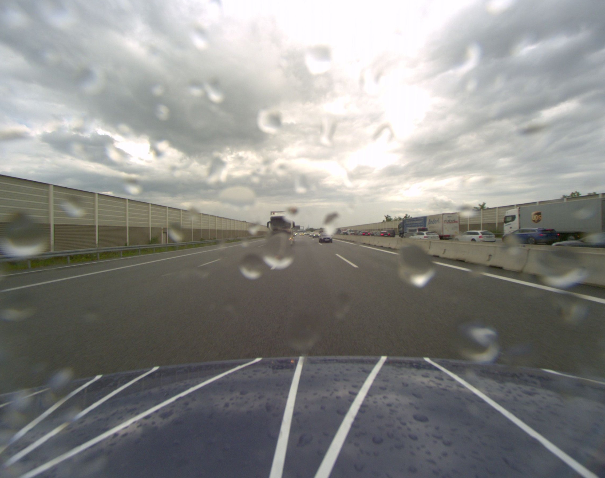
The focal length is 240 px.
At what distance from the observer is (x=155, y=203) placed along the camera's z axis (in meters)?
31.5

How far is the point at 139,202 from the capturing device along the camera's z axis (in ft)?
94.1

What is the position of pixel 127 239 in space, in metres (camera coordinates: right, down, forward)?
(-19.05, 0.07, 26.53)

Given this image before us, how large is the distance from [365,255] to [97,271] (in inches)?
584

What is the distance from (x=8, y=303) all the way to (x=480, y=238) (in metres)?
31.1

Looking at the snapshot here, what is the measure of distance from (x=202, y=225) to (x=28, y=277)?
37090mm

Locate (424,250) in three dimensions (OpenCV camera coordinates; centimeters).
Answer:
(728, 69, 1443)

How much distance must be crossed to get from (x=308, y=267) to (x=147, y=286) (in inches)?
249

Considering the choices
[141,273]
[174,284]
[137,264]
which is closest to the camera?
[174,284]

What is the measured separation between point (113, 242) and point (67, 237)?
4.84 m

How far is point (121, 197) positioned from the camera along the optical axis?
25.5 meters

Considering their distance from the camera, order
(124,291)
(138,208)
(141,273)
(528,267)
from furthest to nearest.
(138,208), (141,273), (124,291), (528,267)

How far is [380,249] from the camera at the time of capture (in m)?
20.2

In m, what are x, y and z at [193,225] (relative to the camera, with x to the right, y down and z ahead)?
(-19.08, -2.38, 42.64)

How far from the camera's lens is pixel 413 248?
15.9 meters

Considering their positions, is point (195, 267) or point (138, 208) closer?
point (195, 267)

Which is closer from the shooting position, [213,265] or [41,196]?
[213,265]

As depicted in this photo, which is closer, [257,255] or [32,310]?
[32,310]

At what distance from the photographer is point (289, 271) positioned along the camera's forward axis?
33.0ft

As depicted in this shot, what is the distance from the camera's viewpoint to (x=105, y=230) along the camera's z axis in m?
23.5

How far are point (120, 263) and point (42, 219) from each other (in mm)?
9133

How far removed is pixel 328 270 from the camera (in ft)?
34.0

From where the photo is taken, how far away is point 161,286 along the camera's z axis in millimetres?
8052
